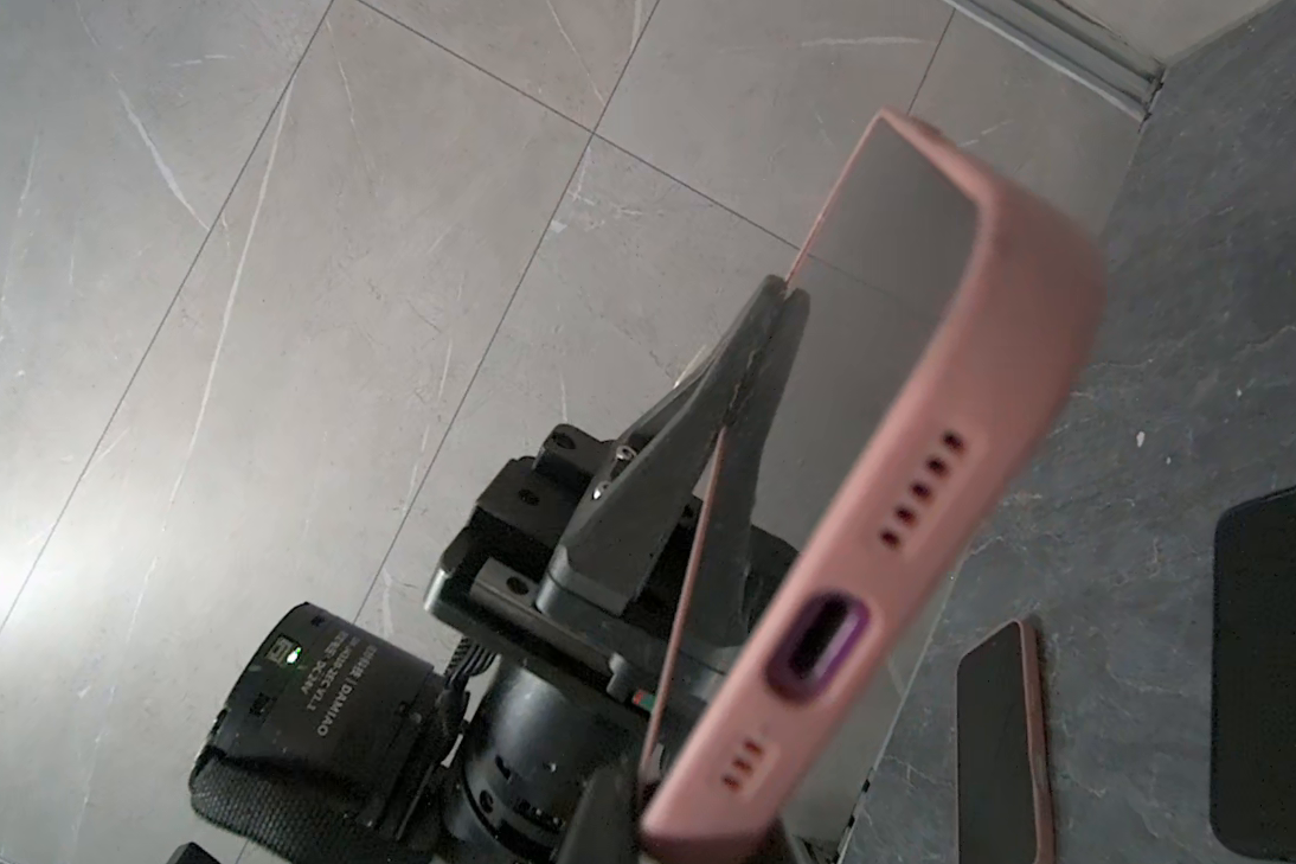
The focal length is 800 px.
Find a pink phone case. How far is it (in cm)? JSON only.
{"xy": [1001, 360], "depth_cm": 5.7}
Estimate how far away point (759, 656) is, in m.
0.066
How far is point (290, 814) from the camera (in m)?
0.213
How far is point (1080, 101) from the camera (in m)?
0.770
